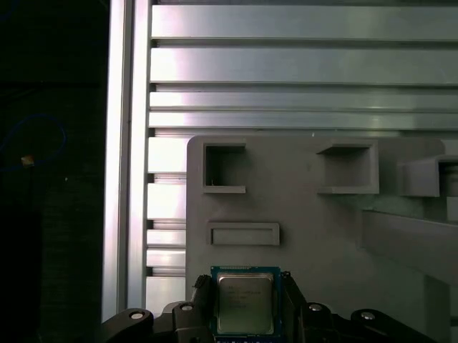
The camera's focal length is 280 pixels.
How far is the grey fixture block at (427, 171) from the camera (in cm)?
19.9
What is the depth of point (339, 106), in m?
0.25
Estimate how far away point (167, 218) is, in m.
0.24
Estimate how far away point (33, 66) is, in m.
1.12
